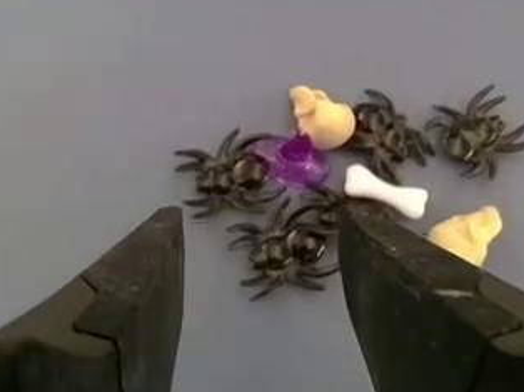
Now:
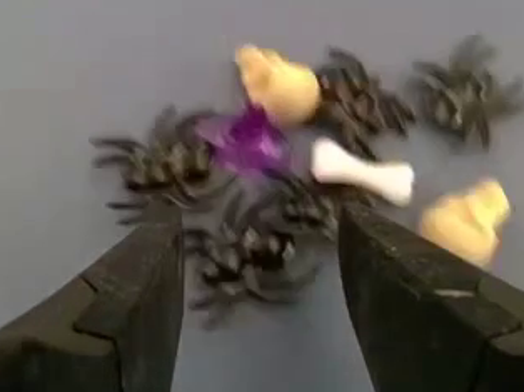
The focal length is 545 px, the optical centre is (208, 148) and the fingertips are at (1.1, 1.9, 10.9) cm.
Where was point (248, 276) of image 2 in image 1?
[288, 265]
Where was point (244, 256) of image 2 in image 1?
[286, 249]
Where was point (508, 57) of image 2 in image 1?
[517, 103]
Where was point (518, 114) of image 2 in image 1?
[521, 151]
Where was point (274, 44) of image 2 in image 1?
[321, 83]
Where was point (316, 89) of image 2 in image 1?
[352, 122]
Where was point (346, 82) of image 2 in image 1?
[377, 118]
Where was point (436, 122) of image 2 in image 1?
[451, 154]
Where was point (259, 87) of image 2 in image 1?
[307, 118]
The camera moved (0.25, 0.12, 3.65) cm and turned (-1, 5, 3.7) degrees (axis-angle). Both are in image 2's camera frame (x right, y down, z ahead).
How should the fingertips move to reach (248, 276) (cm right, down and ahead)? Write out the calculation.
In image 1: (288, 265)
Lens distortion: small
With the camera's turn undone = (288, 265) rotated by (1, -5, -3.7) degrees = (247, 250)
Parallax in y = 250 - 276 = -26 px
Pixels from centre = 250 - 148 = 102 px
Depth = (focal length * move down - pixels from centre * move ahead) / parallax = (545 * 0.12 - 102 * 3.65) / (-26) = (65.4 - 372.3) / (-26) = -306.9 / (-26) = 11.8 cm
Right of the camera = (x - centre x) * depth / focal length = (248 - 208) * 11.8 / 545 = 0.9 cm
Down from the camera = (y - centre y) * depth / focal length = (276 - 148) * 11.8 / 545 = 2.8 cm
Offset = (right, down, depth) - fingertips = (0.9, 2.8, 11.8) - (1.1, 1.9, 10.9) = (-0.2, 0.9, 0.9) cm
Between the fingers? maybe
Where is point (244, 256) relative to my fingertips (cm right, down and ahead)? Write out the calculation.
In image 1: (286, 249)
Lens distortion: small
With the camera's turn undone = (286, 249) rotated by (1, -5, -3.7) degrees = (244, 235)
Parallax in y = 235 - 256 = -21 px
Pixels from centre = 235 - 148 = 87 px
Depth = (focal length * move down - pixels from centre * move ahead) / parallax = (545 * 0.12 - 87 * 3.65) / (-21) = (65.4 - 317.55) / (-21) = -252.15 / (-21) = 12.0 cm
Right of the camera = (x - centre x) * depth / focal length = (244 - 208) * 12.0 / 545 = 0.8 cm
Down from the camera = (y - centre y) * depth / focal length = (256 - 148) * 12.0 / 545 = 2.4 cm
Offset = (right, down, depth) - fingertips = (0.8, 2.4, 12.0) - (1.1, 1.9, 10.9) = (-0.3, 0.5, 1.1) cm
Between the fingers? maybe
